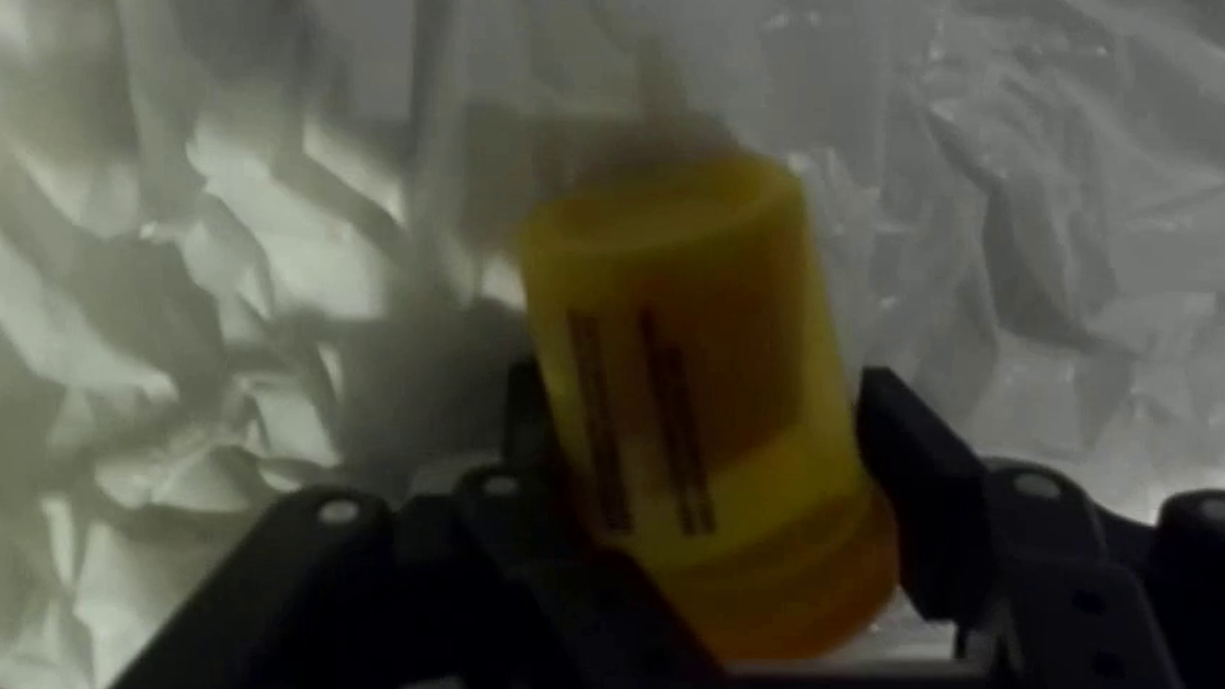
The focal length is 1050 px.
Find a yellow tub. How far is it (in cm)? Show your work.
Position in the image: (695, 366)
Endpoints: (562, 452), (843, 377)
Apparent size = sqrt((843 - 562)**2 + (452 - 377)**2) = 291 px
Actual size ~ 3.6 cm
Depth = focal length * actual size / apparent size = 1050 * 3.6 / 291 = 13.0 cm
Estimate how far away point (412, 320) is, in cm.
15.0
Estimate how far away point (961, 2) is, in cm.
14.8
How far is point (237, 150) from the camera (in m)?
0.14
